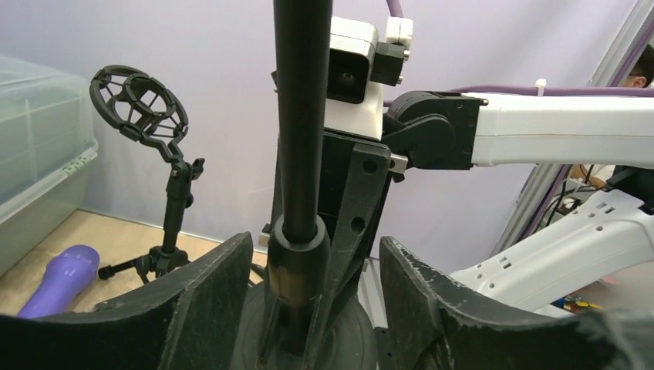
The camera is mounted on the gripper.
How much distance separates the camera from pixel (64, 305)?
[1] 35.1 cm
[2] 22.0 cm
[1] 35.1 cm
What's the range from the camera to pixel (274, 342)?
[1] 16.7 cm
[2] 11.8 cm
[1] 16.7 cm
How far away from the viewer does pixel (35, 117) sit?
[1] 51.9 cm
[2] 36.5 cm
[2] 36.5 cm
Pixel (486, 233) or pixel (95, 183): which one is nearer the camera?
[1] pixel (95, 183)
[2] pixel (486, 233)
[1] pixel (95, 183)
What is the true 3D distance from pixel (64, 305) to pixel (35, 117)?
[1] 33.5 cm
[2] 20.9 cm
[2] 20.9 cm
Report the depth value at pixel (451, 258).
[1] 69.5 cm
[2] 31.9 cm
[1] 69.5 cm
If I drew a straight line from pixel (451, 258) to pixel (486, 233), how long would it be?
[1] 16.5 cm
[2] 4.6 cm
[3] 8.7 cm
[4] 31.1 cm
[3] 8.7 cm
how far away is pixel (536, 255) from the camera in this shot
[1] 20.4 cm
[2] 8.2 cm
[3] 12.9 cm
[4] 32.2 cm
[4] 32.2 cm
